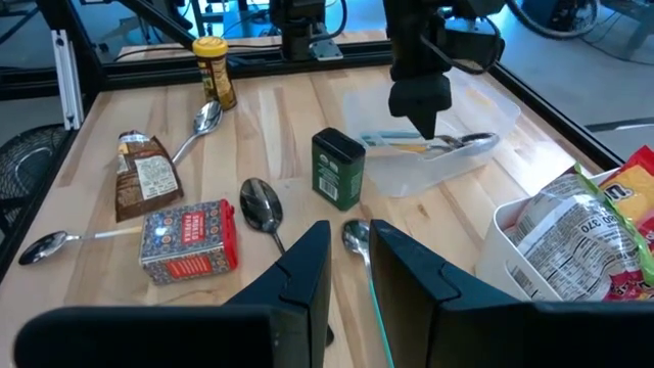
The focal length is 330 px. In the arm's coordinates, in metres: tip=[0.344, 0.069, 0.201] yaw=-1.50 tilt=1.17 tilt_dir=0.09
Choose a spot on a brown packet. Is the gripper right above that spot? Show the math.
Brown packet: at (148, 184)
Where the gripper would land: below the image
Error right in the image: about -0.238 m
Error up in the image: about 0.225 m
Image right, in the arm's axes = (cos(yaw), sin(yaw)) = (cos(-1.50), sin(-1.50)) = (0.071, -0.997)
Image up, in the arm's axes = (-sin(yaw), cos(yaw)) = (0.997, 0.071)
Move = error right * image right + error up * image up = -0.238 * (0.071, -0.997) + 0.225 * (0.997, 0.071) = (0.207, 0.253) m
New position = tip + move = (0.344, 0.069) + (0.207, 0.253) = (0.551, 0.322) m
Distance to move = sqrt(0.207^2 + 0.253^2) = 0.327 m
Lined up (within 0.02 m)? 0.327 >= 0.02, so no
